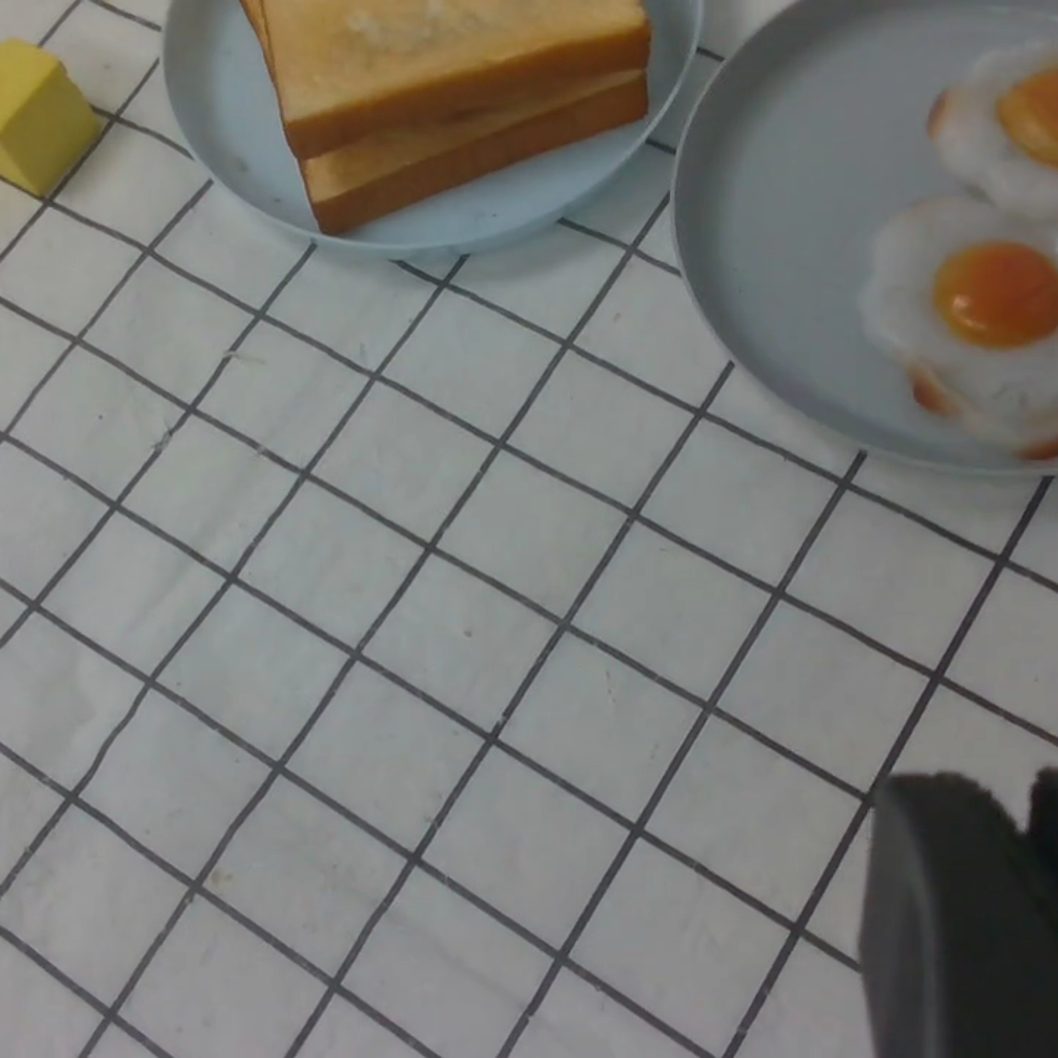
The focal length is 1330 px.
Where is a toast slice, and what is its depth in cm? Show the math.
Position in the image: (391, 171)
Endpoints: (310, 201), (645, 81)
Span in the image = sqrt((645 - 310)^2 + (201 - 81)^2) = 356 px
Actual span: about 11.6 cm
Depth = focal length * actual span / span in the image = 1330 * 11.6 / 356 = 43.3 cm
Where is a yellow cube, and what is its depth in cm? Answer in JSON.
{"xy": [12, 108], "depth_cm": 45.1}
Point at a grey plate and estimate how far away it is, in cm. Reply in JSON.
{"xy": [808, 159], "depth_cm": 43.6}
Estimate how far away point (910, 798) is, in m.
0.103
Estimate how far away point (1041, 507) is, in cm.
38.6
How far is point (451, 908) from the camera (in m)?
0.368
